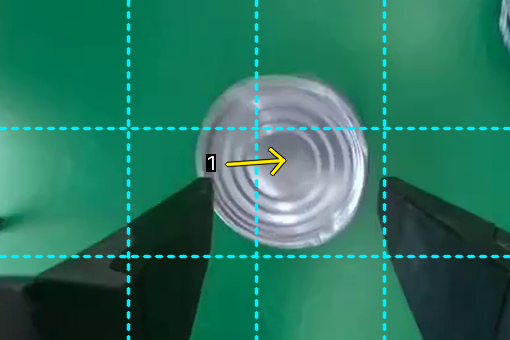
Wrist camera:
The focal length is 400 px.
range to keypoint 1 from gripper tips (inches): 3.1
